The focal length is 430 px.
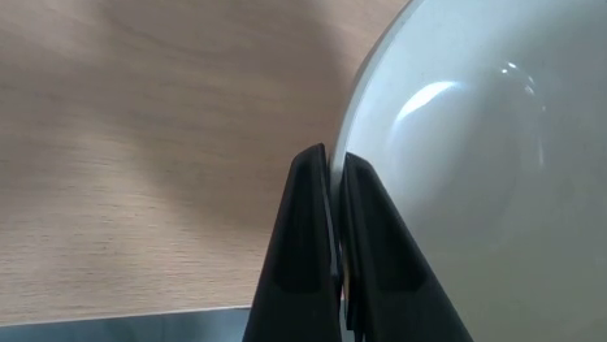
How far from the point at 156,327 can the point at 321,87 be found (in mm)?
818

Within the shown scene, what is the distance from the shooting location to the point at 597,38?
155 millimetres

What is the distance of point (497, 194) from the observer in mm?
179

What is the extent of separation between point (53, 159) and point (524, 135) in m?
0.175

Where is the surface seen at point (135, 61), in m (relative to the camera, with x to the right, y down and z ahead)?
(-0.059, -0.038, 0.148)

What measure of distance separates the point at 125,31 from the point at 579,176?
0.185m

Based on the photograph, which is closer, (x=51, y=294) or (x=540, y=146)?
(x=51, y=294)

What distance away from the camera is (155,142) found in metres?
0.146

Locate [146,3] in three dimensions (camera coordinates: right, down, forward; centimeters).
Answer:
(-5.8, -6.2, 15.7)

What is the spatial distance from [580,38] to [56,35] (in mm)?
182

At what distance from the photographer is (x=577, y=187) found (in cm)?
17.4

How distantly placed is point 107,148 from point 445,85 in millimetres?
125

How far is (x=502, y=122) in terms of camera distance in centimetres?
17.6

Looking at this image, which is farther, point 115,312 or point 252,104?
point 252,104

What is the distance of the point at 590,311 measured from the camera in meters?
0.159

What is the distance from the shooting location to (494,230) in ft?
0.583

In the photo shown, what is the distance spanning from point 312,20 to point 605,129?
136 millimetres

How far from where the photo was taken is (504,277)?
0.560 ft

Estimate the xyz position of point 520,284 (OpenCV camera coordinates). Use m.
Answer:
(0.087, 0.045, 0.168)

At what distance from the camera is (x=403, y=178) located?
0.169 metres

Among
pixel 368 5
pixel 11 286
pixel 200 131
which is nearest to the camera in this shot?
pixel 11 286

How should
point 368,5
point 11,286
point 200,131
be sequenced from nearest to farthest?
point 11,286
point 200,131
point 368,5

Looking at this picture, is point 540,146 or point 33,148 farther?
point 540,146
